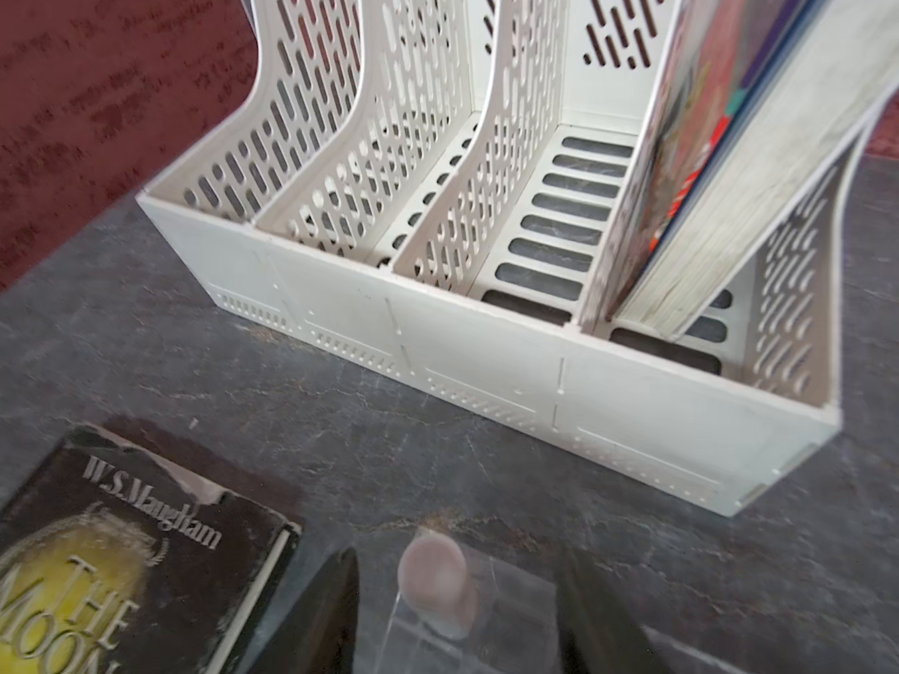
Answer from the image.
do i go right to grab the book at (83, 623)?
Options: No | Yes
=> No
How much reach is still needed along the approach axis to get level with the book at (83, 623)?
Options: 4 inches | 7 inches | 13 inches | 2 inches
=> 2 inches
